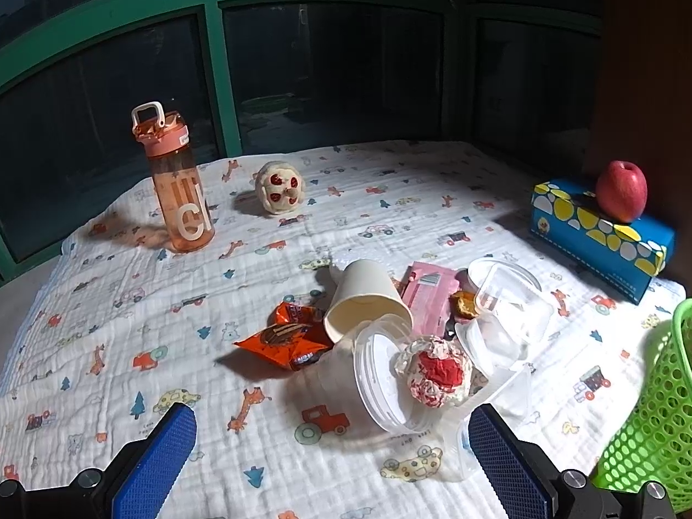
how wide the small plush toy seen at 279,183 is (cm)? about 7.6 centimetres
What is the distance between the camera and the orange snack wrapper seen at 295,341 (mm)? about 302 millimetres
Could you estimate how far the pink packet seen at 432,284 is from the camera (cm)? about 36.3 centimetres
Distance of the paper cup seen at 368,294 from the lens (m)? about 0.281 metres
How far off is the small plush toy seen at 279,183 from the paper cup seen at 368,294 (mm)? about 315 millimetres
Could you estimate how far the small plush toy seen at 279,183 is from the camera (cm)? about 50.6 centimetres
